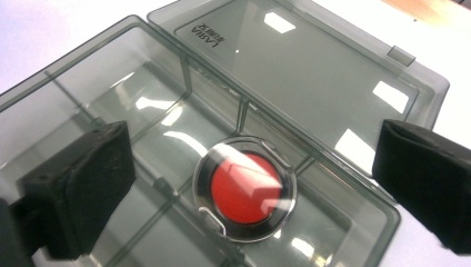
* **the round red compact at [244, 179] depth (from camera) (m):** 0.152
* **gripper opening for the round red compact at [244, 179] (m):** 0.065
